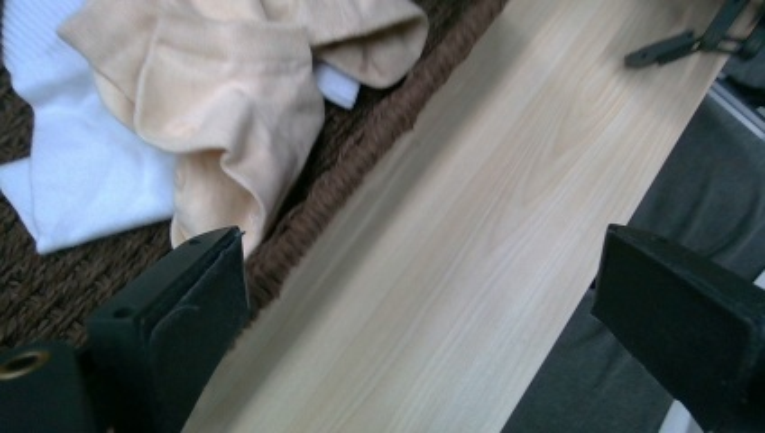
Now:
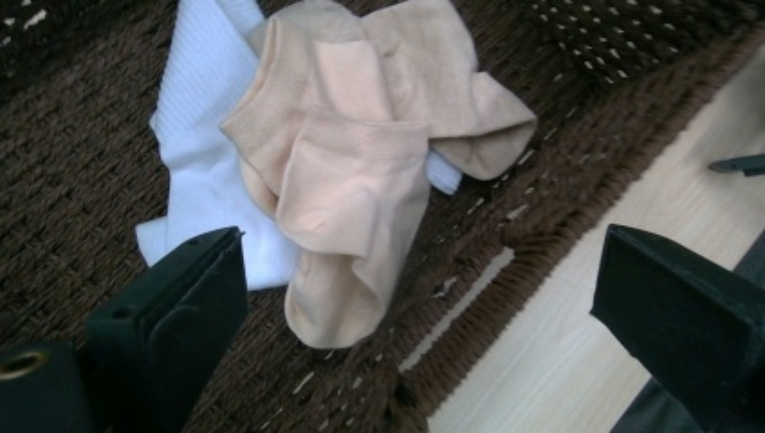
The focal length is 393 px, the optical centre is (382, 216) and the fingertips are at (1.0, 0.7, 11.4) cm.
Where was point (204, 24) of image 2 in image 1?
out of view
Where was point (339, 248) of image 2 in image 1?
[201, 143]
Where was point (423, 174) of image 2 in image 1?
[311, 83]
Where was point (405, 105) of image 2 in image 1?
[287, 17]
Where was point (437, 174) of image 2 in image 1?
[332, 87]
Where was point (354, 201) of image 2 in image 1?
[224, 103]
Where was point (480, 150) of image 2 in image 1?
[374, 56]
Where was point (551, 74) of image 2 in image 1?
out of view
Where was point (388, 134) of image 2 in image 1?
[255, 32]
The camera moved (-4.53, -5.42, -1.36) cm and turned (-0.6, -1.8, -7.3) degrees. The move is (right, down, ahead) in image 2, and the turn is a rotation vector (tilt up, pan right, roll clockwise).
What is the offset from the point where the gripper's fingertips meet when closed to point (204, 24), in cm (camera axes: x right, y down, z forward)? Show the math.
Same point in image 1: out of view, so can't triangulate
Depth ≈ 20.2 cm
Right of the camera = (x - centre x) × depth / focal length = (204 - 382) × 20.2 / 393 = -9.1 cm
Down from the camera = (y - centre y) × depth / focal length = (24 - 216) × 20.2 / 393 = -9.9 cm
From the fingertips = (right, down, depth) - fingertips = (-9.1, -9.9, 20.2) - (1.0, 0.7, 11.4) = (-10.1, -10.6, 8.8) cm
Between the fingers? no
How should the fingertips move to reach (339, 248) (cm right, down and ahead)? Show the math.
Same point in image 1: (201, 143)
Lens distortion: small
Corrected for the turn = (201, 143) rotated by (0.6, 1.8, 7.3) degrees = (226, 118)
Disparity in y = 118 - 248 = -130 px
Pixels from centre = 118 - 216 = -98 px
Depth = (focal length × move down - pixels from centre × move ahead) / disparity = (393 × (-5.42) - (-98) × (-1.36)) / (-130) = (-2130.06 - 133.28) / (-130) = -2263.34 / (-130) = 17.4 cm
Right of the camera = (x - centre x) × depth / focal length = (339 - 382) × 17.4 / 393 = -1.9 cm
Down from the camera = (y - centre y) × depth / focal length = (248 - 216) × 17.4 / 393 = 1.4 cm
From the fingertips = (right, down, depth) - fingertips = (-1.9, 1.4, 17.4) - (1.0, 0.7, 11.4) = (-2.9, 0.7, 6.0) cm
Between the fingers? no
